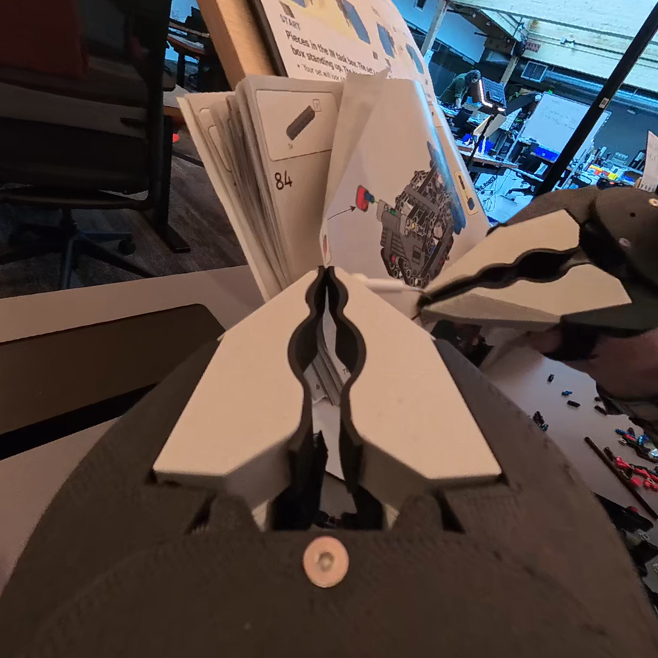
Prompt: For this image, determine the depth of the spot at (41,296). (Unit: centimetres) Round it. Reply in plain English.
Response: The distance between the lens and the spot at (41,296) is 36 cm.

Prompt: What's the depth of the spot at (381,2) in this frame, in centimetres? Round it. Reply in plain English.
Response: The camera is separated from the spot at (381,2) by 29 cm.

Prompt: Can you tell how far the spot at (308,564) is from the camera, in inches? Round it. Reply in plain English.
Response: In camera coordinates, the spot at (308,564) has a depth of 2 in.

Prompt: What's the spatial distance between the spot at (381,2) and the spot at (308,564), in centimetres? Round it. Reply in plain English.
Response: The vector from the spot at (381,2) to the spot at (308,564) has a length of 40 cm.

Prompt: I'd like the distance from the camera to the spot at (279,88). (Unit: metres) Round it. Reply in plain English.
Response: The spot at (279,88) lies at roughly 0.13 m from the camera.

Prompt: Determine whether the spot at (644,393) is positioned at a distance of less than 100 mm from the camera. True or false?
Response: False.

